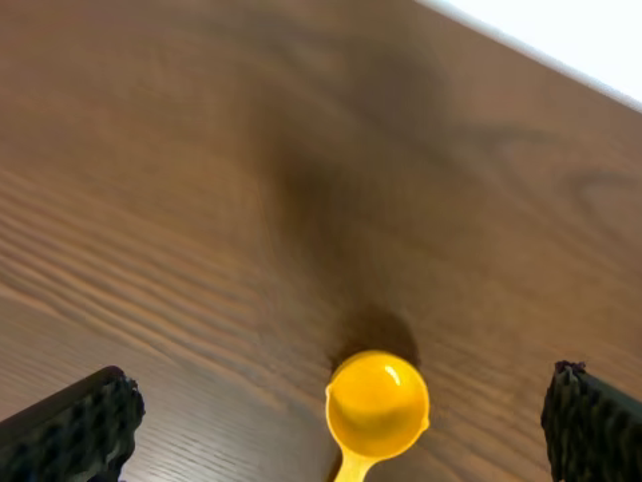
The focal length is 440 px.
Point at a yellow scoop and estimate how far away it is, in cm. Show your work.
Location: (376, 409)
Opposite edges: (327, 416), (427, 416)
Apparent span = 427 - 327 = 100 px
Physical span: about 6.5 cm
Distance = focal length * physical span / apparent span = 440 * 6.5 / 100 = 28.6 cm
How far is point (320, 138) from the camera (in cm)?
33.4
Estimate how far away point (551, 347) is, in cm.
33.2
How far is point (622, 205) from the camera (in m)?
0.37
